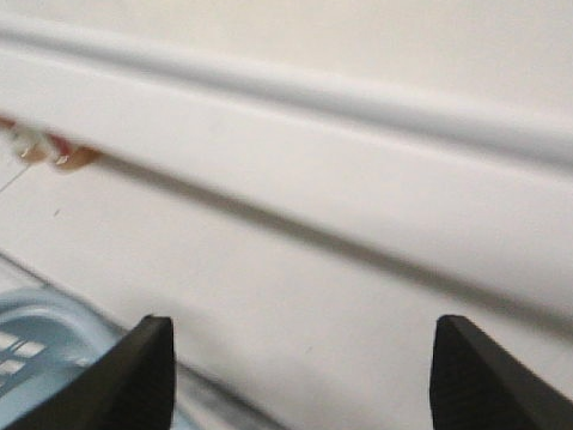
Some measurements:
Operator: The spot at (400, 416) — depth? I need it in inches. Answer in JSON.
Robot: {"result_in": 15.6}
Operator: Find the distance between the spot at (370, 62) and the camera. I need it in inches. Answer in JSON.
Robot: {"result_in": 5.8}
Operator: camera to the spot at (503, 174) distance pls
I need it in inches. Answer in JSON.
Robot: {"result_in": 4.6}
Operator: Distance of the spot at (5, 210) from camera < 60 in? Answer in JSON.
Robot: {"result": true}
Operator: Estimate the distance between the camera and the spot at (141, 31). I need it in inches. Answer in JSON.
Robot: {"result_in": 7.6}
Operator: Is the spot at (297, 103) more than 10 in from where the picture was taken? Answer in JSON.
Robot: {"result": false}
